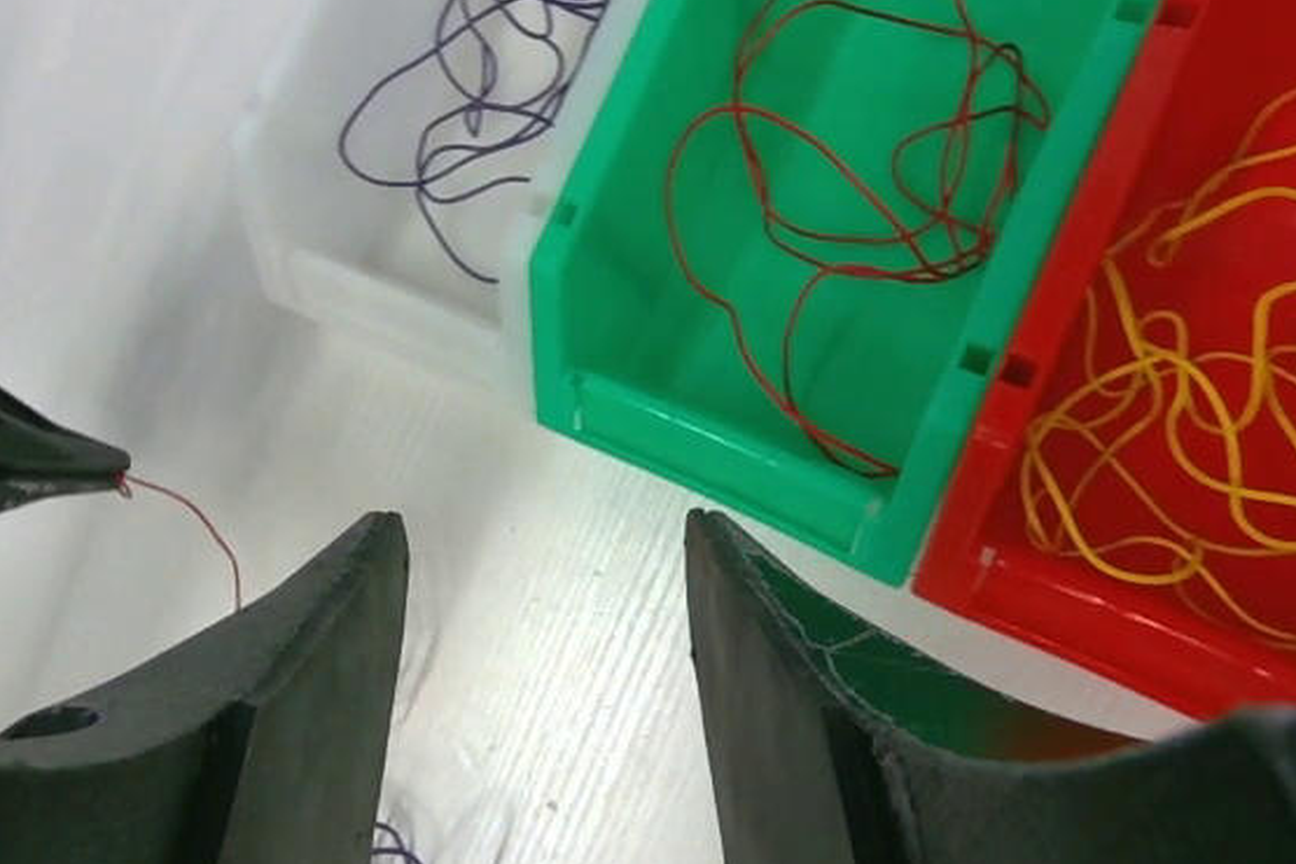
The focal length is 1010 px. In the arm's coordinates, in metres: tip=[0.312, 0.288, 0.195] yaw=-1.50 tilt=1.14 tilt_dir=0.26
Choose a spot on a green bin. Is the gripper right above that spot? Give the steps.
Green bin: at (734, 486)
Spot straight below the gripper: (766, 585)
Error right in the image ≈ -0.001 m
Error up in the image ≈ 0.026 m
Image right, in the arm's axes = (cos(yaw), sin(yaw)) = (cos(-1.50), sin(-1.50)) = (0.071, -0.997)
Image up, in the arm's axes = (-sin(yaw), cos(yaw)) = (0.997, 0.071)
Move = error right × image right + error up × image up = -0.001 × (0.071, -0.997) + 0.026 × (0.997, 0.071) = (0.026, 0.003) m
Goal = tip + move = (0.312, 0.288) + (0.026, 0.003) = (0.338, 0.291) m
Length of the move = √(0.026² + 0.003²) = 0.026 m
Lined up (within 0.02 m)? 0.026 ≥ 0.02, so no
